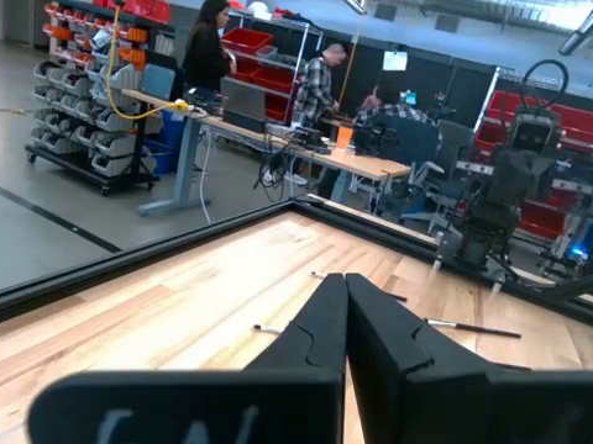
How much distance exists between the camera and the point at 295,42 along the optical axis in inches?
183.85

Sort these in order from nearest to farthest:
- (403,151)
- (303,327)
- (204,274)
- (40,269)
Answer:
(303,327)
(204,274)
(40,269)
(403,151)

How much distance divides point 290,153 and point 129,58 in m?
1.378

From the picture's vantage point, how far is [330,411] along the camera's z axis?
3.5 cm

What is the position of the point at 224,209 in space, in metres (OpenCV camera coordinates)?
(-0.545, -0.098, 3.064)

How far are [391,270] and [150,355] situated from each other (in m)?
0.422

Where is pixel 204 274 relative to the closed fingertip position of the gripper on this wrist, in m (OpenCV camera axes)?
(-0.128, 0.045, 0.392)

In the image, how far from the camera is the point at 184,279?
481 mm

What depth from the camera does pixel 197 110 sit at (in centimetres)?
240.7

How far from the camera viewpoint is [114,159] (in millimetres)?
2871

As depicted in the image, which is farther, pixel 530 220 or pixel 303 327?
pixel 530 220

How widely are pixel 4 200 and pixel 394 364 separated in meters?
2.994

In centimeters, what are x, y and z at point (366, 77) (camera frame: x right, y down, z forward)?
(80.0, -165.9, 455.4)

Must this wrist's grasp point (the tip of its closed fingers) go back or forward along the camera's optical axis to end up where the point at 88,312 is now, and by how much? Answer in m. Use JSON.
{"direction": "forward", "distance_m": 0.272}

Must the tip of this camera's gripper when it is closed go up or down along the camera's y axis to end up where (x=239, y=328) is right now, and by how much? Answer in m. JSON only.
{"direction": "down", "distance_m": 0.090}

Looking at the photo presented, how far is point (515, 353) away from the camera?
19.62 inches

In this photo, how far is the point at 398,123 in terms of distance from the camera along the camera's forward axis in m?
2.619

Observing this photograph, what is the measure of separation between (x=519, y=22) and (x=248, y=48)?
288.9 cm

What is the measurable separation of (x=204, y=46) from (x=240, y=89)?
0.513 m

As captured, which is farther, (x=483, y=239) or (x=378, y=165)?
(x=378, y=165)

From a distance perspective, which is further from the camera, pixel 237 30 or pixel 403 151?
pixel 237 30

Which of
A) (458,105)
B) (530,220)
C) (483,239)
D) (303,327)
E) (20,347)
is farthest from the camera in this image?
(458,105)

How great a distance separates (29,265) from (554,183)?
6.965 feet

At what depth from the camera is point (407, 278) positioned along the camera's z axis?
645 mm

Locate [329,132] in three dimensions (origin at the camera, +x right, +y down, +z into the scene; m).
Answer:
(0.209, -0.566, 2.531)

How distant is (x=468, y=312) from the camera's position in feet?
1.888

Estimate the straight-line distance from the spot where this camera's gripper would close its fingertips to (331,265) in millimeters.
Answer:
513
